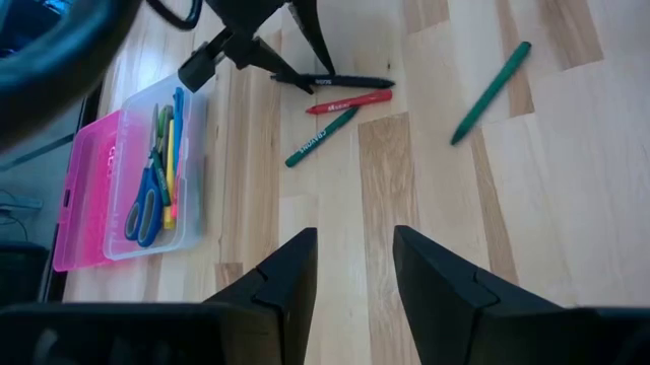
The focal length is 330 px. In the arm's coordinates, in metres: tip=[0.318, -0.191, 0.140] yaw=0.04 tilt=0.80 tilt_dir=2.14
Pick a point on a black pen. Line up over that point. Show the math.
Black pen: pixel (326, 80)
Where the gripper would land: (438, 271)
Gap right in the picture ≈ -0.086 m
Gap up in the picture ≈ 0.185 m
Picture right, in the arm's axes = (cos(yaw), sin(yaw)) = (cos(0.04), sin(0.04)) = (0.999, 0.040)
Picture up, in the arm's axes = (-sin(yaw), cos(yaw)) = (-0.040, 0.999)
Move = gap right · picture right + gap up · picture up = -0.086 · (0.999, 0.040) + 0.185 · (-0.040, 0.999) = (-0.093, 0.181) m
New position = tip + move = (0.318, -0.191) + (-0.093, 0.181) = (0.225, -0.010) m
Distance to move = √((-0.093)² + 0.181²) = 0.203 m
Lined up before moving (within 0.02 m)? 0.203 ≥ 0.02, so no
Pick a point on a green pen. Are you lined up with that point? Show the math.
Green pen: pixel (339, 122)
Where the gripper would land: (438, 271)
Gap right in the picture ≈ -0.073 m
Gap up in the picture ≈ 0.136 m
Picture right, in the arm's axes = (cos(yaw), sin(yaw)) = (cos(0.04), sin(0.04)) = (0.999, 0.040)
Picture up, in the arm's axes = (-sin(yaw), cos(yaw)) = (-0.040, 0.999)
Move = gap right · picture right + gap up · picture up = -0.073 · (0.999, 0.040) + 0.136 · (-0.040, 0.999) = (-0.078, 0.133) m
New position = tip + move = (0.318, -0.191) + (-0.078, 0.133) = (0.240, -0.058) m
Distance to move = √((-0.078)² + 0.133²) = 0.154 m
Lined up (within 0.02 m)? 0.154 ≥ 0.02, so no
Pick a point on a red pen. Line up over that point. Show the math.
Red pen: pixel (382, 95)
Where the gripper would land: (438, 271)
Gap right in the picture ≈ -0.031 m
Gap up in the picture ≈ 0.151 m
Picture right, in the arm's axes = (cos(yaw), sin(yaw)) = (cos(0.04), sin(0.04)) = (0.999, 0.040)
Picture up, in the arm's axes = (-sin(yaw), cos(yaw)) = (-0.040, 0.999)
Move = gap right · picture right + gap up · picture up = -0.031 · (0.999, 0.040) + 0.151 · (-0.040, 0.999) = (-0.037, 0.150) m
New position = tip + move = (0.318, -0.191) + (-0.037, 0.150) = (0.281, -0.041) m
Distance to move = √((-0.037)² + 0.150²) = 0.154 m
Lined up before moving (within 0.02 m)? 0.154 ≥ 0.02, so no
